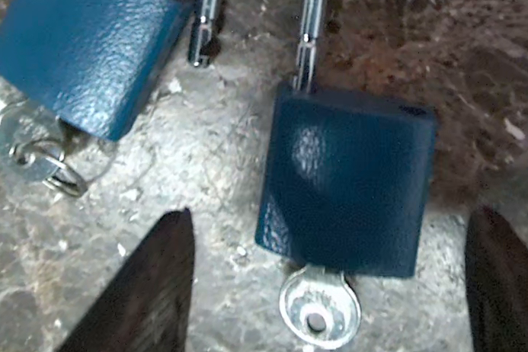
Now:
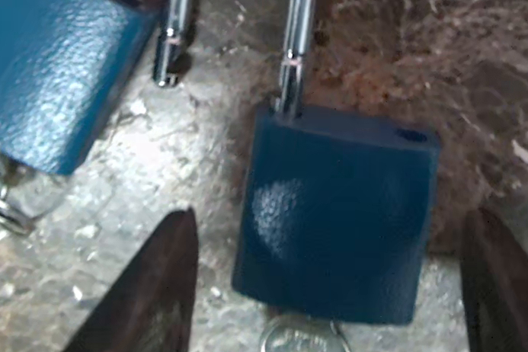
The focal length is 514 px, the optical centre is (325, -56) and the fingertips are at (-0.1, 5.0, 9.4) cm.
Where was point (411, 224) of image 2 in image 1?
[413, 189]
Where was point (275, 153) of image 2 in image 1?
[292, 126]
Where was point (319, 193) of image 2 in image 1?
[331, 161]
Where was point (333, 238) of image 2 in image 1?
[343, 200]
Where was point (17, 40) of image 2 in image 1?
[76, 24]
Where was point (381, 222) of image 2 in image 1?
[385, 187]
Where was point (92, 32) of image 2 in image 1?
[138, 17]
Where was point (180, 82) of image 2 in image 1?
[211, 64]
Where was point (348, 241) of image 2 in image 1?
[356, 202]
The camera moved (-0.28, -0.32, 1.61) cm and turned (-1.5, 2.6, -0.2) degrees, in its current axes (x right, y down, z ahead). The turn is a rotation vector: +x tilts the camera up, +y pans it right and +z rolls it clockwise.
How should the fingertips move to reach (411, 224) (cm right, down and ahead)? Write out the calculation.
In image 1: (413, 189)
Lens distortion: small
With the camera's turn undone = (413, 189) rotated by (1.5, -2.6, 0.2) degrees = (387, 171)
Disparity in y = 171 - 224 = -53 px
Pixels from centre = 171 - (-56) = 227 px
Depth = (focal length * move down - pixels from centre * move ahead) / disparity = (514 * (-0.32) - 227 * 1.61) / (-53) = (-164.48 - 365.47) / (-53) = -529.95 / (-53) = 10.0 cm
Right of the camera: about 1.7 cm
Down from the camera: about 5.1 cm
From the fingertips = (right, down, depth) - fingertips = (1.7, 5.1, 10.0) - (-0.1, 5.0, 9.4) = (1.8, 0.1, 0.6) cm
Between the fingers? yes
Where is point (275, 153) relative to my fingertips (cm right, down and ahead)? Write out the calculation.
In image 1: (292, 126)
Lens distortion: small
With the camera's turn undone = (292, 126) rotated by (1.5, -2.6, 0.2) degrees = (268, 112)
Disparity in y = 112 - 153 = -41 px
Pixels from centre = 112 - (-56) = 168 px
Depth = (focal length * move down - pixels from centre * move ahead) / disparity = (514 * (-0.32) - 168 * 1.61) / (-41) = (-164.48 - 270.48) / (-41) = -434.96 / (-41) = 10.6 cm
Right of the camera: about -1.0 cm
Down from the camera: about 4.0 cm
From the fingertips = (right, down, depth) - fingertips = (-1.0, 4.0, 10.6) - (-0.1, 5.0, 9.4) = (-0.9, -1.0, 1.2) cm
Between the fingers? no
